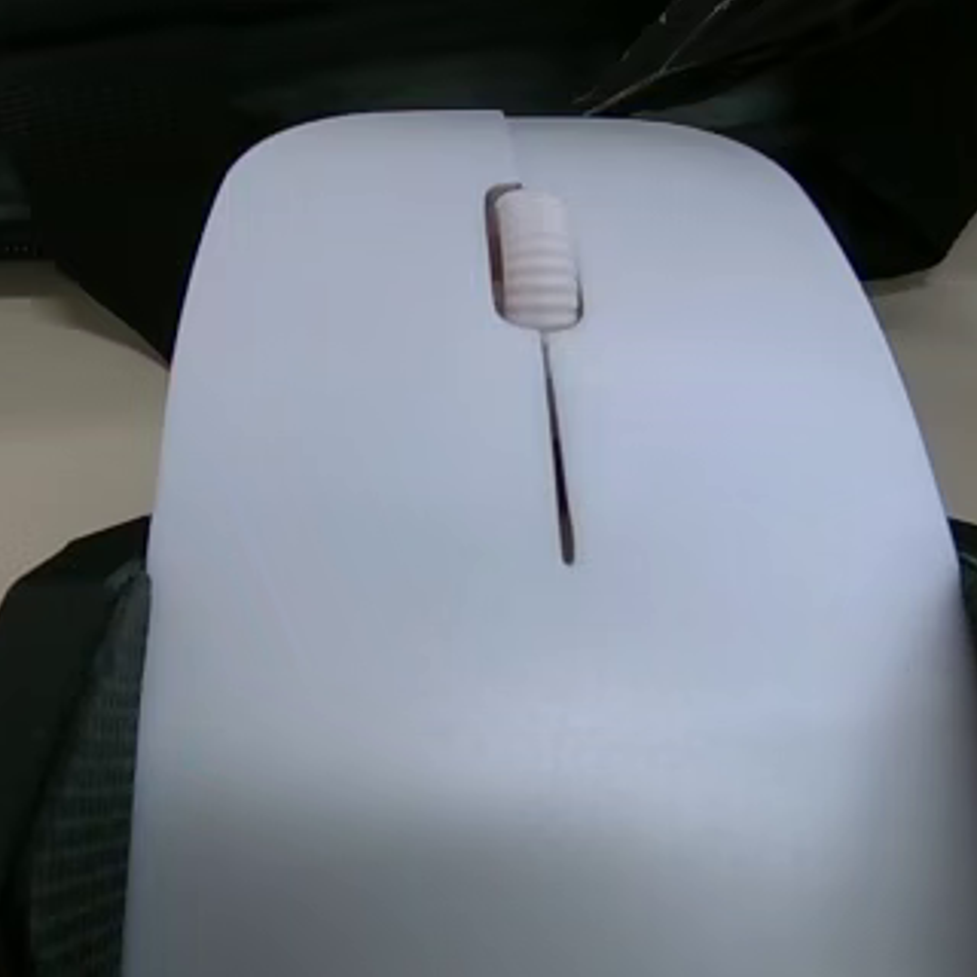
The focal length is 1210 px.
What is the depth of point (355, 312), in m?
0.10
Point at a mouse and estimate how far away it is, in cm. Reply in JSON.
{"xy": [566, 825], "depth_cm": 7.2}
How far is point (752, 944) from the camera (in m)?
0.07
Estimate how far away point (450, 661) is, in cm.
7.7
